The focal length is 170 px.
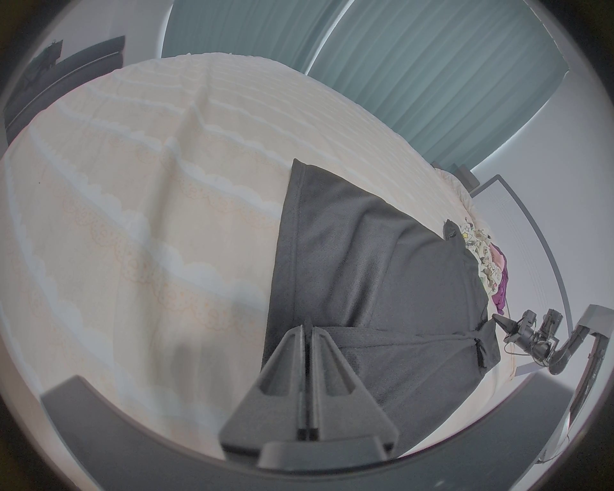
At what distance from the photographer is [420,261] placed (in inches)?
8.43

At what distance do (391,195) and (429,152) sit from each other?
1649 millimetres

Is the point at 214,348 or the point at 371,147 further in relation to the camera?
the point at 371,147

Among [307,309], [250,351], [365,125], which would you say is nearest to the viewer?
[250,351]

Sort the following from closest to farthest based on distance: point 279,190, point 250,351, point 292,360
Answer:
point 292,360 → point 250,351 → point 279,190

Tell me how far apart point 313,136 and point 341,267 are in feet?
0.788

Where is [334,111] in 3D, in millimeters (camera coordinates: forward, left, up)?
(437, -87, 430)

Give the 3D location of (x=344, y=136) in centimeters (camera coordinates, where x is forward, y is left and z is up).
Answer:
(33.5, -8.7, 25.1)

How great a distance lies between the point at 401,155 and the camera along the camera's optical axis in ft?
1.839

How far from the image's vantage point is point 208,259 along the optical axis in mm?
99

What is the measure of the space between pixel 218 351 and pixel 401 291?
7.21 inches

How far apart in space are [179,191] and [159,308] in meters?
0.088

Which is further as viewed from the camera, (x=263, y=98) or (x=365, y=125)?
(x=365, y=125)

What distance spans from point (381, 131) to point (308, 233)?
2.682ft

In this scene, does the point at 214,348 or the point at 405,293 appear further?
the point at 405,293

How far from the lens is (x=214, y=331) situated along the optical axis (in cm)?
8.1

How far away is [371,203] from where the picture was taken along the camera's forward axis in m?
0.207

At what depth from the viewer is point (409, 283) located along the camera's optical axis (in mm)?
182

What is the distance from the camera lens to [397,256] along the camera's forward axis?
19.0cm

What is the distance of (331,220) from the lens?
0.535 feet

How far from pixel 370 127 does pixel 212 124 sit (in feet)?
2.106

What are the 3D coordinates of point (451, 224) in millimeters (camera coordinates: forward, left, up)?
(384, -422, 60)

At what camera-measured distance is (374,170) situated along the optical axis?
30.7cm
